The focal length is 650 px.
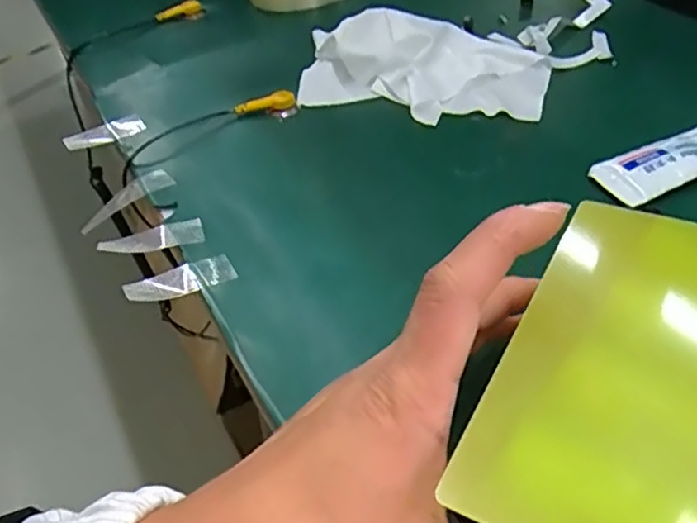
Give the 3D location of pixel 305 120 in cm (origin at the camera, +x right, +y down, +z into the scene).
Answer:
(-2.9, -9.7, 45.0)

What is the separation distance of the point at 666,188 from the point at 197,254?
0.251 m

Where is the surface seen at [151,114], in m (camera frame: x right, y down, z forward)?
(-0.147, -0.110, 0.487)

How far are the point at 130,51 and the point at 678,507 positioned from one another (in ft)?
1.777

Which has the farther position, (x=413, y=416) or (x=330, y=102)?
(x=330, y=102)

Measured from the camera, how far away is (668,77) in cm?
64.6

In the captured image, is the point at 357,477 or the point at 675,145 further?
the point at 675,145

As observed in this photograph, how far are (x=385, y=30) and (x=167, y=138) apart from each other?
0.551 ft

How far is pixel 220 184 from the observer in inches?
15.67

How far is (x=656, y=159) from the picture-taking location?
0.353 metres

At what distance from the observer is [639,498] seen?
0.167 m

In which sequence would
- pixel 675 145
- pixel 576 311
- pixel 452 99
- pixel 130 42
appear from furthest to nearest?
pixel 130 42 > pixel 452 99 > pixel 675 145 > pixel 576 311

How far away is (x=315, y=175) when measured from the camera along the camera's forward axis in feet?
1.341

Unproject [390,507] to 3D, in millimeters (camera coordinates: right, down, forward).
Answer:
(11, 67, 178)

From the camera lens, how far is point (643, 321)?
20.3 cm

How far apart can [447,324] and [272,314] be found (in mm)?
136

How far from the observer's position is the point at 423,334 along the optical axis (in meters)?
0.194

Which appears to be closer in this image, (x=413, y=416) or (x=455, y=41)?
(x=413, y=416)

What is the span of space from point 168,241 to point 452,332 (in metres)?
0.210

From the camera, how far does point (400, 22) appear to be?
18.20 inches

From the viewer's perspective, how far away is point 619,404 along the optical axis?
18.5cm

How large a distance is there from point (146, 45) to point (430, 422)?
48.5 cm

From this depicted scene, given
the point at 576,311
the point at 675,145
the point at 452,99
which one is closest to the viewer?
the point at 576,311
